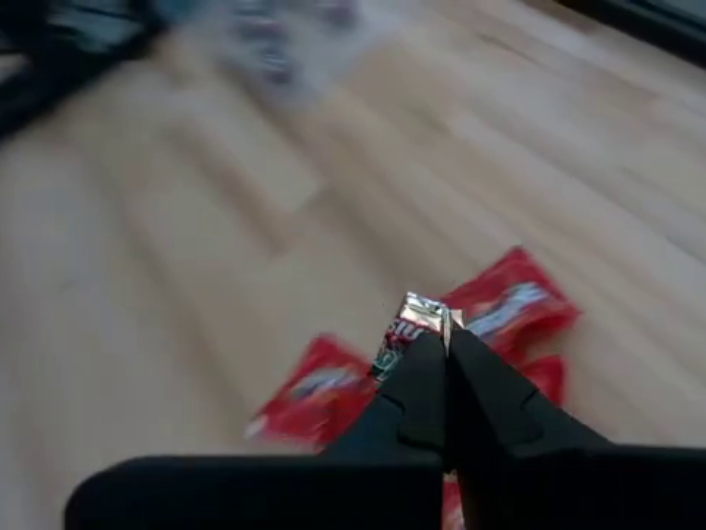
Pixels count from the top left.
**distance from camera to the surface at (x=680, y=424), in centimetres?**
Close to 22.5 centimeters.

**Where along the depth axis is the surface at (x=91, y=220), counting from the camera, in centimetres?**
Close to 41.5 centimeters.

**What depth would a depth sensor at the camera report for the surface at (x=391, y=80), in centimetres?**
Estimated at 39.8 centimeters.

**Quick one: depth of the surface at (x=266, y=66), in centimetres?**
Looks like 44.8 centimeters.

